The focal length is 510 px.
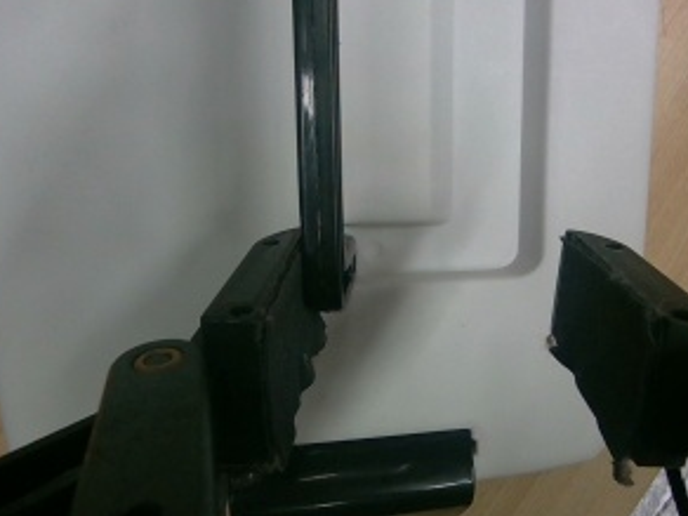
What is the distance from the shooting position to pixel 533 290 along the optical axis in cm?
14.2

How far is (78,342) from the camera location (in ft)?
0.46

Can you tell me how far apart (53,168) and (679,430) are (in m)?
0.14

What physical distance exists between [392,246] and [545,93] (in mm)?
59

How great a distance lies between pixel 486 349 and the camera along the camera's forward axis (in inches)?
5.65

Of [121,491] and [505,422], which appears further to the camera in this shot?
[505,422]

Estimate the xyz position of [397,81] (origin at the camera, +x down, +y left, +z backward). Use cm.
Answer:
(-4.7, -1.4, -13.5)

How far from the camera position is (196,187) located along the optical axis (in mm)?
136

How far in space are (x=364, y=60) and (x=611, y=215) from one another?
0.08 meters

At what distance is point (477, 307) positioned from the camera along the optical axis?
142mm

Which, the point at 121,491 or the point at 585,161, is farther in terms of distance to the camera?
the point at 585,161

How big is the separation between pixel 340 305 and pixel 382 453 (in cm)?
6.6

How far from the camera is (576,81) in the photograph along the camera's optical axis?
133 millimetres

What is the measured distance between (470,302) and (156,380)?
0.09 meters

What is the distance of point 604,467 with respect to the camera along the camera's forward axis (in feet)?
0.58

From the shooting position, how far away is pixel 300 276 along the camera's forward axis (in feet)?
0.30

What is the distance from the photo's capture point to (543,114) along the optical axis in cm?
13.5

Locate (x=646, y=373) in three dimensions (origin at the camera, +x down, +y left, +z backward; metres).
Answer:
(0.016, -0.043, -0.069)

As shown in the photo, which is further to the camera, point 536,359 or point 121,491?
point 536,359

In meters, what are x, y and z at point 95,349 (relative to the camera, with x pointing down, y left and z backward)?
(0.024, 0.065, -0.140)

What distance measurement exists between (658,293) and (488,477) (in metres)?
0.10
